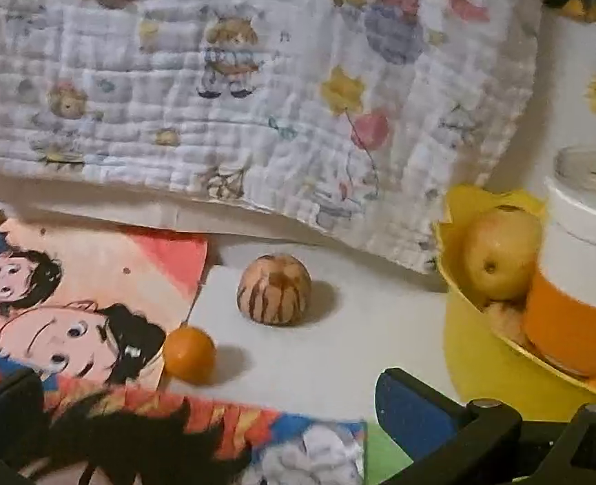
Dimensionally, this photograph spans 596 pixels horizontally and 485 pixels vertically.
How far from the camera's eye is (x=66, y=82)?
1.066 ft

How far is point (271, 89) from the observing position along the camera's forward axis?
0.321 metres

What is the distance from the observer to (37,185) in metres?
0.374

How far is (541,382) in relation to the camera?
0.217 m

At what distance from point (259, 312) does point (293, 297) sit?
0.025m

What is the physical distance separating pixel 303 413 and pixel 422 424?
20.0 cm

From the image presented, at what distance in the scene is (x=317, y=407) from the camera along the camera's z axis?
30.2cm

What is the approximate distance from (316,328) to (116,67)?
0.753ft

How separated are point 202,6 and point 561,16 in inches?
9.53

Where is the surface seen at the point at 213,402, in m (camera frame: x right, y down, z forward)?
(-0.048, 0.093, 0.288)

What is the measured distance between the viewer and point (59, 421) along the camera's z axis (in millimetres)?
262

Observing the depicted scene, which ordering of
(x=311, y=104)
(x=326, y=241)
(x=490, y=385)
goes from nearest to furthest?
(x=490, y=385), (x=311, y=104), (x=326, y=241)

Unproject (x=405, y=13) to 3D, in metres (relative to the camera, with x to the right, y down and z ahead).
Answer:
(0.068, -0.135, 0.283)

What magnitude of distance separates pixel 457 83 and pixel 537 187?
11.3 centimetres

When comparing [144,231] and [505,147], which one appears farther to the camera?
[144,231]

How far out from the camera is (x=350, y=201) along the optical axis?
13.74 inches

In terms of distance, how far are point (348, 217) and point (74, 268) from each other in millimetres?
221

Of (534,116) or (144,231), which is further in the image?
(144,231)

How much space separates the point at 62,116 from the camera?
13.33 inches

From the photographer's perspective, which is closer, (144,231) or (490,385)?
(490,385)

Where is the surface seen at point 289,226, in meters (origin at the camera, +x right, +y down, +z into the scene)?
(-0.006, -0.012, 0.391)

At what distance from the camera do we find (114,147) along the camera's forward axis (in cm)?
35.3

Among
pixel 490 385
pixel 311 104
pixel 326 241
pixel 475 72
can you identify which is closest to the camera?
pixel 490 385
